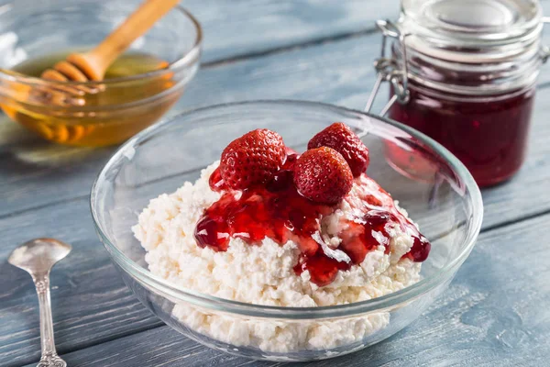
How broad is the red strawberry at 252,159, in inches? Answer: 1 inch.
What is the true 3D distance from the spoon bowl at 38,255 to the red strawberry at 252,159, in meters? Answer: 0.13 meters.
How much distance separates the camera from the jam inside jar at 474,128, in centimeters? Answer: 55 centimeters.
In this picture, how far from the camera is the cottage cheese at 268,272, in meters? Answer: 0.44 meters.
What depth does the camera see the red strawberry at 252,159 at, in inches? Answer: 18 inches.
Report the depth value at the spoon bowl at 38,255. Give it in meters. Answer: 0.52 meters.
